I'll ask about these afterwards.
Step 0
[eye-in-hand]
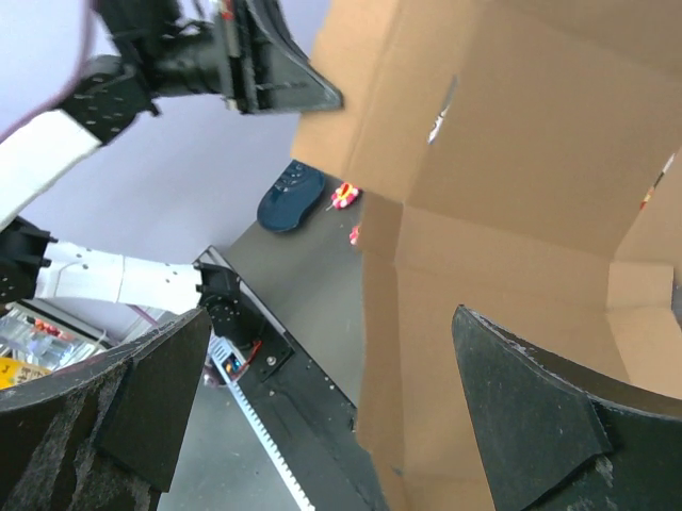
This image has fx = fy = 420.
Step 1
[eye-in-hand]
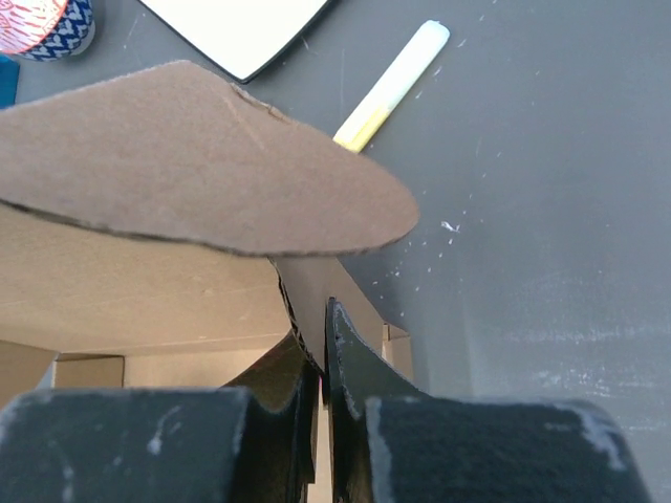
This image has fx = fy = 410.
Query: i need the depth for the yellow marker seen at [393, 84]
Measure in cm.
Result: 30.8
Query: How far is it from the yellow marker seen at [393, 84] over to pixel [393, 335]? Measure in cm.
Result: 18.6
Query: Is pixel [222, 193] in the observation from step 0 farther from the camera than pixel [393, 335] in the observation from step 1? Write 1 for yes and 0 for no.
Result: 1
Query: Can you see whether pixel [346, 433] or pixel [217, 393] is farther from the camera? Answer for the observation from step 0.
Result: pixel [217, 393]
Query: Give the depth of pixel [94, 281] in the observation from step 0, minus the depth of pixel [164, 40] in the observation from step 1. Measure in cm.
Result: 12.3
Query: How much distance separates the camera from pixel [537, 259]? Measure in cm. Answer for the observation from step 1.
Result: 26.8
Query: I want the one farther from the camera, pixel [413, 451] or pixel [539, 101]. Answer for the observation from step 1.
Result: pixel [539, 101]
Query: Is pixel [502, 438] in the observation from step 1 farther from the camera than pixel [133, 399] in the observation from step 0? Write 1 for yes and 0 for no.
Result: 0
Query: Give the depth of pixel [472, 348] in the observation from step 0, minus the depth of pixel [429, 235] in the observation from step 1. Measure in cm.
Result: -16.5
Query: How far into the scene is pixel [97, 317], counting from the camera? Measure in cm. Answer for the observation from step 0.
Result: 85.5
